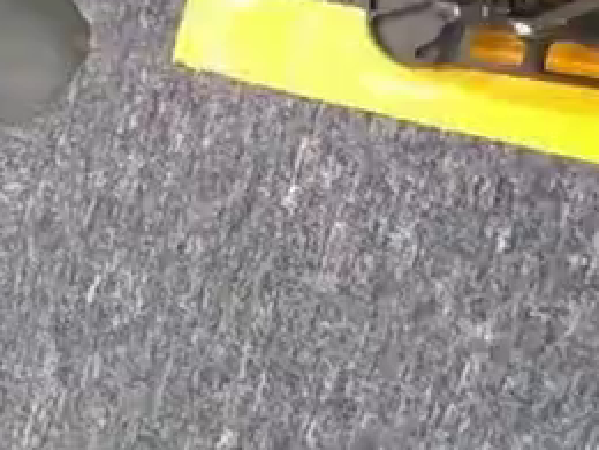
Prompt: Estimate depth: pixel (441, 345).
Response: I'd estimate 0.661 m.

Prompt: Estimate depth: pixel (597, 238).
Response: I'd estimate 0.631 m.

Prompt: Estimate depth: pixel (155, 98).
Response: I'd estimate 0.758 m.

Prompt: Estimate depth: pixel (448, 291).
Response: I'd estimate 0.662 m.

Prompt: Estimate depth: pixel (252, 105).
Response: I'd estimate 0.726 m.

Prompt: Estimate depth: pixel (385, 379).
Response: I'd estimate 0.674 m.

